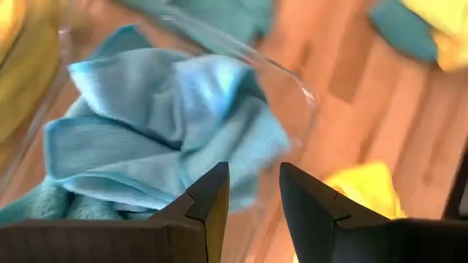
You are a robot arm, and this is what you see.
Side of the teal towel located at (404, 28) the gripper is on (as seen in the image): left
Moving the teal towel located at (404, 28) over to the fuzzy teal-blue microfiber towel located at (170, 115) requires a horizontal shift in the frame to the left.
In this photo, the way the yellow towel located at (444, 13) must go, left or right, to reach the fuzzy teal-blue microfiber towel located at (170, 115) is left.
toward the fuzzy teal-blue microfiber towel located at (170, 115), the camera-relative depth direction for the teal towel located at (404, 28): closer
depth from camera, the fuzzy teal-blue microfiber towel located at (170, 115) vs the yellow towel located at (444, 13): closer
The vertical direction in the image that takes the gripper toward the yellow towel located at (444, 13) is up.
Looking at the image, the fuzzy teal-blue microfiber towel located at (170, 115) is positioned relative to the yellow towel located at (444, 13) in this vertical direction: down.
